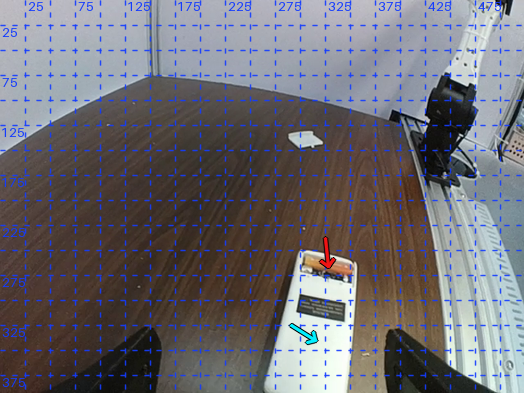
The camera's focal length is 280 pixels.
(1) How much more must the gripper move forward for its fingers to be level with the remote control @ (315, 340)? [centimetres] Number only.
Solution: 5.7
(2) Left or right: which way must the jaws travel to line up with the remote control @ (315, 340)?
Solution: right
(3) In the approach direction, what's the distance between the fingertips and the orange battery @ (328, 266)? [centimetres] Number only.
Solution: 12.5
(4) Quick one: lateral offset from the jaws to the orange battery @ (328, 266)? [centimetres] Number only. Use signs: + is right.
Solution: 4.8
